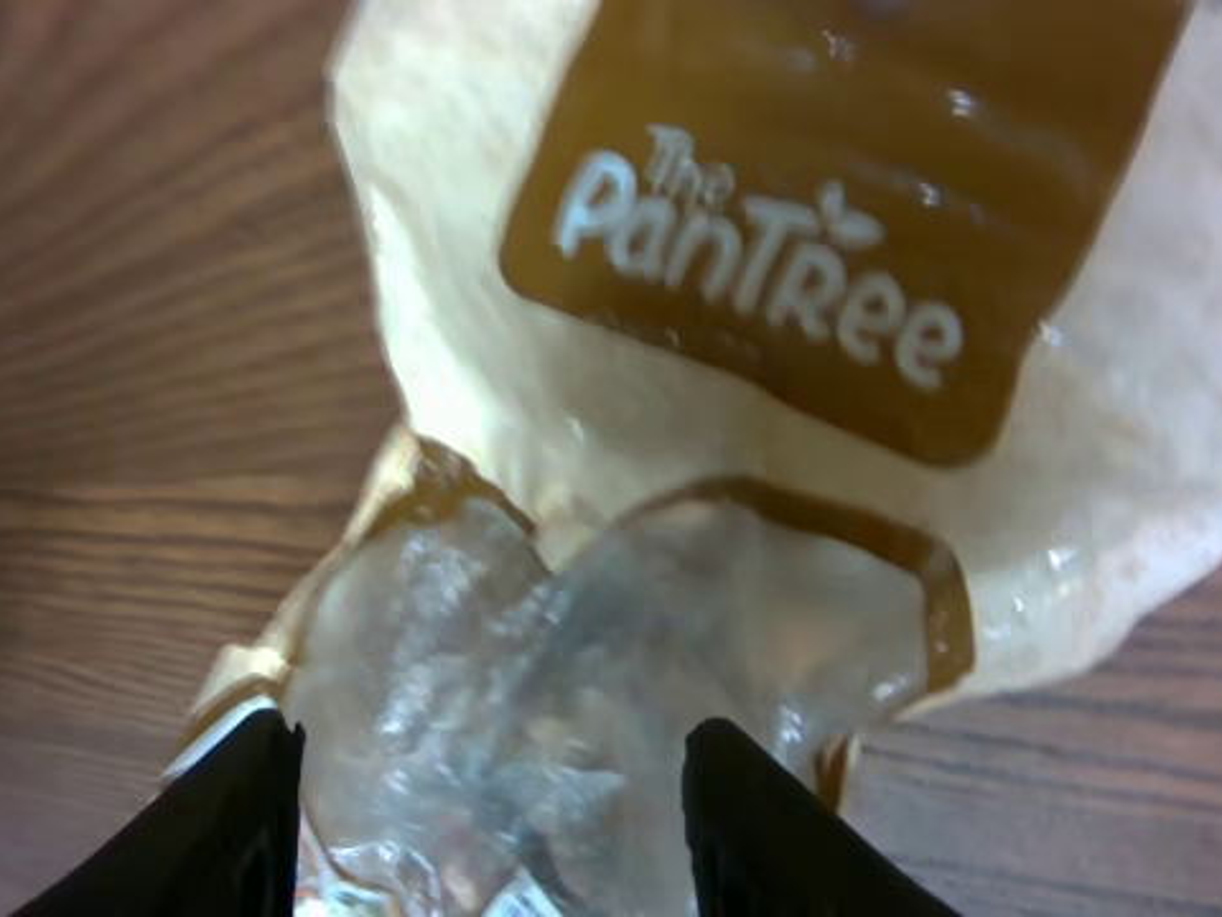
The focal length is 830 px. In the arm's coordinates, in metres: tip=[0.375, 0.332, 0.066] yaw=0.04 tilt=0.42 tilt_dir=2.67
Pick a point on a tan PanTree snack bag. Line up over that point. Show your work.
Tan PanTree snack bag: pixel (859, 268)
Going straight down, the gripper lands at: (610, 617)
Error right in the image ≈ 0.032 m
Error up in the image ≈ 0.056 m
Image right, in the arm's axes = (cos(yaw), sin(yaw)) = (cos(0.04), sin(0.04)) = (0.999, 0.040)
Image up, in the arm's axes = (-sin(yaw), cos(yaw)) = (-0.040, 0.999)
Move = error right · image right + error up · image up = 0.032 · (0.999, 0.040) + 0.056 · (-0.040, 0.999) = (0.030, 0.057) m
Goal = tip + move = (0.375, 0.332) + (0.030, 0.057) = (0.405, 0.389) m
Distance to move = √(0.030² + 0.057²) = 0.064 m
Already lined up (within 0.02 m)? 0.064 ≥ 0.02, so no
